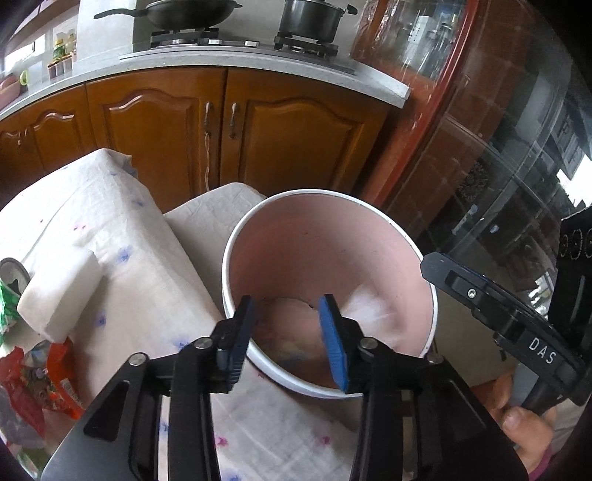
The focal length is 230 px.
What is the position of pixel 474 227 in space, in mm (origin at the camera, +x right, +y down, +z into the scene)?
(834, -70, 750)

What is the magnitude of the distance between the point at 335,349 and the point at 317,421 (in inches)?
3.83

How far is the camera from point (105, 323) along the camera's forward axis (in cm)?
12.9

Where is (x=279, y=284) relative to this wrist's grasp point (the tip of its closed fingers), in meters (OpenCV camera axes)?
(-0.008, 0.023, 0.191)

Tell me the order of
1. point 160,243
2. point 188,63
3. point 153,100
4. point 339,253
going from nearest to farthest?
1. point 160,243
2. point 339,253
3. point 188,63
4. point 153,100

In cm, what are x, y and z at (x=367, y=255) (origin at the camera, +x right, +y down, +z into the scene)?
(10.4, 1.5, 27.7)

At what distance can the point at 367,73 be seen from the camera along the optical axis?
624mm

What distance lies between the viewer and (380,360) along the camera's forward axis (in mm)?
67

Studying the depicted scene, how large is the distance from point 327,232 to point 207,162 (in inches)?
19.91

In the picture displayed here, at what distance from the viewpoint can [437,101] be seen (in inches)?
14.79

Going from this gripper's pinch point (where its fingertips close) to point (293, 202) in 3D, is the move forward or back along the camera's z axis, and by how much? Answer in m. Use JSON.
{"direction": "forward", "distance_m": 0.102}

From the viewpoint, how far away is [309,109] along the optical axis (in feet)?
1.721

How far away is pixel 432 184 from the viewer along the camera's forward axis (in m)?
0.540

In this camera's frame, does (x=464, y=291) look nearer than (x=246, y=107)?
Yes

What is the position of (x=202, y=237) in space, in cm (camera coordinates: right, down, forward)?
(-17.3, -1.2, 45.6)

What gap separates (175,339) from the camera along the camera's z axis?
0.455 ft

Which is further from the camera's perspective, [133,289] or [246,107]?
[246,107]

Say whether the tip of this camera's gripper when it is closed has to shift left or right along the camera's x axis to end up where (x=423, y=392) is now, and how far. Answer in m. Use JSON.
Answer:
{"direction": "right", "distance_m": 0.046}

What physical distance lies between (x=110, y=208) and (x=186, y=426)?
0.232 metres

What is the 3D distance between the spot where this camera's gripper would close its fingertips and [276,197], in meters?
0.115

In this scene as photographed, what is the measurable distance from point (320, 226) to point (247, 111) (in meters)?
0.435

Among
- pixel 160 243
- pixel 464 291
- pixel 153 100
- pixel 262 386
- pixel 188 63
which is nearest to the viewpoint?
pixel 464 291

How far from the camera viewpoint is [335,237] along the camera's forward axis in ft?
0.932

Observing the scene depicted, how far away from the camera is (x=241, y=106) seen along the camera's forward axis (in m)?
0.509

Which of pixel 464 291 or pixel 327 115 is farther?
pixel 327 115

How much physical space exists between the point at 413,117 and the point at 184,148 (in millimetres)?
661

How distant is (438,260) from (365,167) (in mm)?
697
